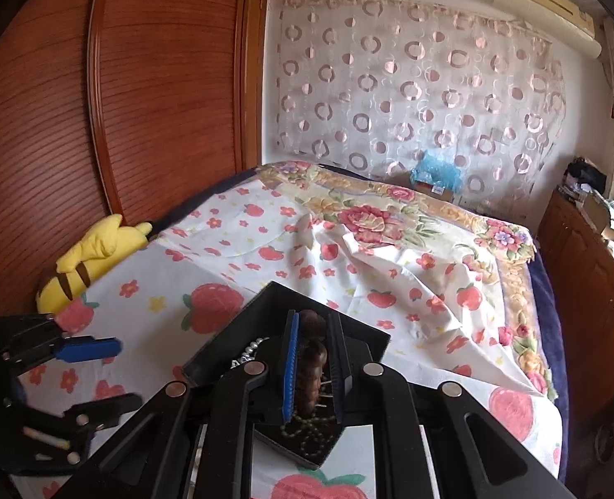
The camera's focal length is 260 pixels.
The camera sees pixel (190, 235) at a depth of sixty-nine centimetres.
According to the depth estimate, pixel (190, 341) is twenty-four centimetres from the camera.
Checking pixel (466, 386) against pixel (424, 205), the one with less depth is pixel (466, 386).
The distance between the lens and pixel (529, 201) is one hundred thirty-two centimetres.
